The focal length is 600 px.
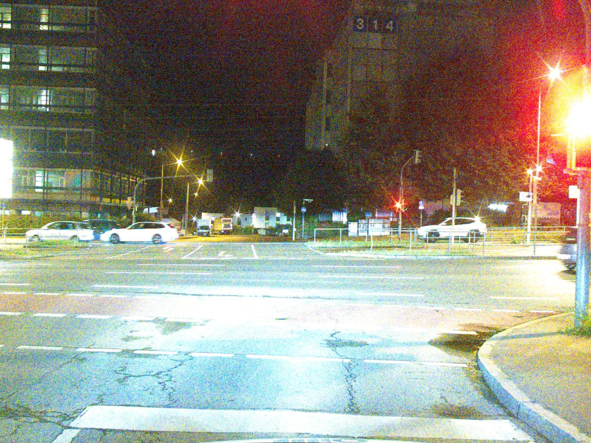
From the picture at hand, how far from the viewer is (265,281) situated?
1539 cm

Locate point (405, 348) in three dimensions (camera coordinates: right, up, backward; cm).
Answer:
(139, -154, -762)

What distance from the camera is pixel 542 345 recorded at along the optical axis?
7.72 meters

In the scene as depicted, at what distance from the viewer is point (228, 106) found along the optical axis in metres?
27.5

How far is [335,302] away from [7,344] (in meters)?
6.26

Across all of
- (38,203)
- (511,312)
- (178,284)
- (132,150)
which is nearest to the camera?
(511,312)

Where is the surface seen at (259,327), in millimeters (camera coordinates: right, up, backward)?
(-540, -1495, -8831)

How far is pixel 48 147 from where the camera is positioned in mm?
57835

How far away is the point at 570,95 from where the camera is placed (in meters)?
49.9

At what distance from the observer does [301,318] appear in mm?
9751

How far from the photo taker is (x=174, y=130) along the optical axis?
27.5 meters

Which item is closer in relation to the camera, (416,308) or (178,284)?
(416,308)

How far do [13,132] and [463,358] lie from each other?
6009cm

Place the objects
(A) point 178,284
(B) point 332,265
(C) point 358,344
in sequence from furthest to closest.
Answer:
(B) point 332,265
(A) point 178,284
(C) point 358,344

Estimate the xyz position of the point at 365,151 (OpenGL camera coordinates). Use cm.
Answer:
(603, 575, -5155)

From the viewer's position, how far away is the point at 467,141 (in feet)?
172

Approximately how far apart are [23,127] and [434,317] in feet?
189

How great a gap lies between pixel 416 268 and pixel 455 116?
36.7m

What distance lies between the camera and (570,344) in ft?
25.2

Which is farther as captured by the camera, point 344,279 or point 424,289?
point 344,279

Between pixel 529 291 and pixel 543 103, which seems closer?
pixel 529 291

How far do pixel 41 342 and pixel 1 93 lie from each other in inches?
2415

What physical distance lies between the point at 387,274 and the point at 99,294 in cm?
865
